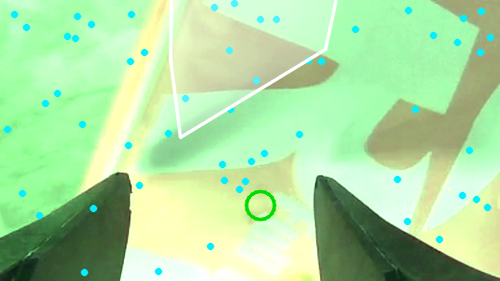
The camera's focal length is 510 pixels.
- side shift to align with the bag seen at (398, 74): Right: 2.0 inches
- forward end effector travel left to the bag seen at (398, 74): 0.8 inches
